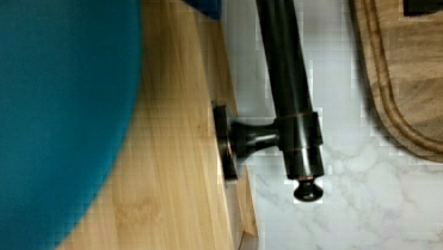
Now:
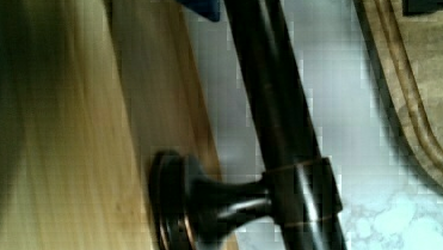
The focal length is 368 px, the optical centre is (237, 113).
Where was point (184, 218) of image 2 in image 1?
[227, 142]
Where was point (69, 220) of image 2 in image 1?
[171, 132]
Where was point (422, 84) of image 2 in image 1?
[391, 66]
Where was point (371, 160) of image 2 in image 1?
[350, 120]
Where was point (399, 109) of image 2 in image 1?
[372, 84]
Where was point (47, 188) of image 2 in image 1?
[158, 114]
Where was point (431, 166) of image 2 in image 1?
[391, 125]
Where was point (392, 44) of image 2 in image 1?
[372, 36]
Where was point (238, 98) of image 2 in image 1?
[255, 68]
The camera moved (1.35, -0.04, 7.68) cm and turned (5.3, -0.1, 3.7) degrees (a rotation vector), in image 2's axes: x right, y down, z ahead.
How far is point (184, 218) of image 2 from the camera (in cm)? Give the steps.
In image 1: (227, 142)
Lens distortion: small
Corrected for the turn = (227, 142) rotated by (-5.3, 0.1, -3.7) degrees = (231, 177)
Parallax in x = 231 - 184 = 47 px
Pixels from centre = 231 - 237 = -6 px
Depth = (focal length * move right - pixels from centre * move ahead) / parallax = (368 * 1.35 - (-6) * 7.68) / 47 = (496.8 - (-46.08)) / 47 = 542.88 / 47 = 11.6 cm
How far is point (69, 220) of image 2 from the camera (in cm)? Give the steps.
In image 1: (171, 132)
Lens distortion: small
Corrected for the turn = (171, 132) rotated by (-5.3, 0.1, -3.7) degrees = (174, 171)
Parallax in x = 174 - 69 = 105 px
Pixels from centre = 174 - 237 = -63 px
Depth = (focal length * move right - pixels from centre * move ahead) / parallax = (368 * 1.35 - (-63) * 7.68) / 105 = (496.8 - (-483.84)) / 105 = 980.64 / 105 = 9.3 cm
